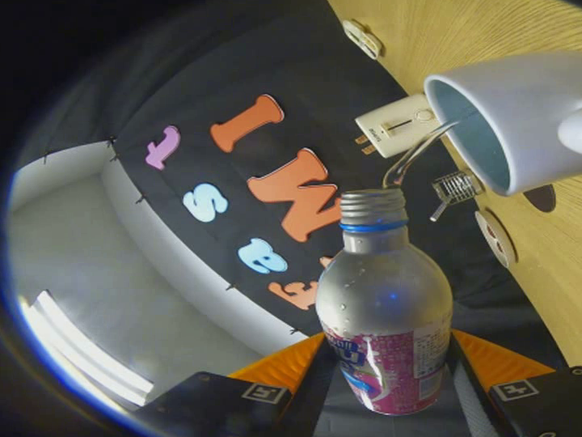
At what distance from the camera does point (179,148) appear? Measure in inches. About 41.0 in.
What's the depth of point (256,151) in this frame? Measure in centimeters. About 98.2 cm.
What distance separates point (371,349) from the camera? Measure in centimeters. About 9.1 cm.
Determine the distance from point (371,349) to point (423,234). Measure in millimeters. About 1113 mm.
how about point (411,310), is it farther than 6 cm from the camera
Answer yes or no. Yes.
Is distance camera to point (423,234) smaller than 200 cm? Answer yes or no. Yes.
